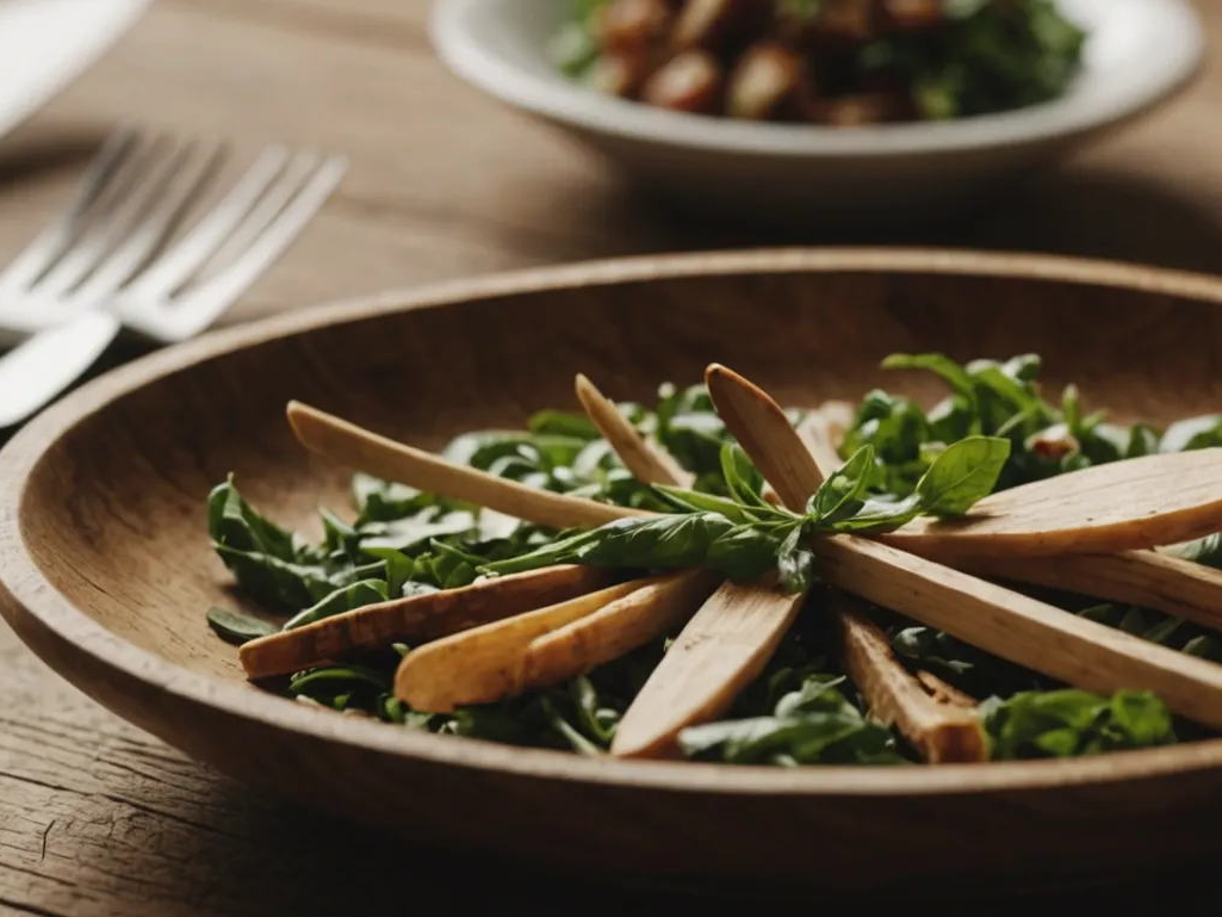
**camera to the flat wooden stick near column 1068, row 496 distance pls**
Maybe 0.538 m.

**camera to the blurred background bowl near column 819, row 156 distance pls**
Maybe 0.762 m.

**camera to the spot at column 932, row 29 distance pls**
Maybe 0.837 m.

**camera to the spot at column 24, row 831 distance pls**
Maybe 0.548 m.

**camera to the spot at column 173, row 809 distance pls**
Maybe 0.550 m.

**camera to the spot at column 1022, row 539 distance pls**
Maybe 0.530 m.

